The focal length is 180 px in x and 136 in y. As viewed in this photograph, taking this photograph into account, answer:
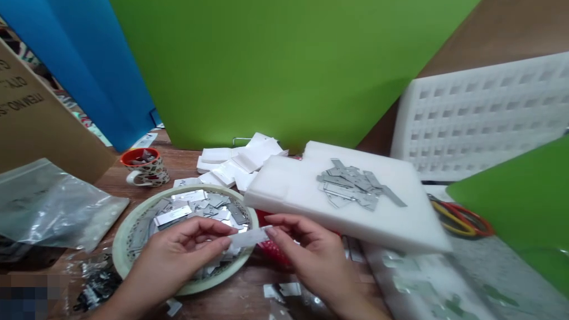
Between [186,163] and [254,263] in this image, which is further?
[186,163]

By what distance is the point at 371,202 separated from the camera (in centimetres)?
34.7

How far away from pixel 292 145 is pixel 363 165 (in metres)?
0.208

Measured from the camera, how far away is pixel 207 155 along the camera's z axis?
1.630ft

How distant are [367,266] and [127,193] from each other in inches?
23.49

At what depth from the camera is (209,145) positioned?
0.544m

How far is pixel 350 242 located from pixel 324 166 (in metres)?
0.231

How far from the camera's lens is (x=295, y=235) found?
0.241 meters

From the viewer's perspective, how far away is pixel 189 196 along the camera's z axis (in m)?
0.331

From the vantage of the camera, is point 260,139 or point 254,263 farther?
point 260,139

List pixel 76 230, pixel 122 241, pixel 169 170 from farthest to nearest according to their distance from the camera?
pixel 169 170
pixel 76 230
pixel 122 241

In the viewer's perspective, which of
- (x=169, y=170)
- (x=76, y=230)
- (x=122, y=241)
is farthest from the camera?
(x=169, y=170)

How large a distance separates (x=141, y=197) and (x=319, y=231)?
443 mm

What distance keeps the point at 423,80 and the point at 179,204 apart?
2.008 ft

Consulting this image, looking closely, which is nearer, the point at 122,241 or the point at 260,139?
the point at 122,241

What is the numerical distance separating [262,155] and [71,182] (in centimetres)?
43.9

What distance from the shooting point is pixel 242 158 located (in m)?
0.485

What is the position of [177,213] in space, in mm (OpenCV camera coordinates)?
(-202, 134, 294)

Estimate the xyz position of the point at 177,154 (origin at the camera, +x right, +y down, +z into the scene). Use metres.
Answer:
(-0.355, -0.028, 0.534)

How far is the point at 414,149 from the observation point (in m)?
0.522

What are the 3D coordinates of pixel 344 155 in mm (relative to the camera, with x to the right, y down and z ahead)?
(145, -13, 477)

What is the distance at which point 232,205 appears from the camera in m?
0.349

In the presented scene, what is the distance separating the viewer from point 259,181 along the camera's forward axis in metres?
0.324
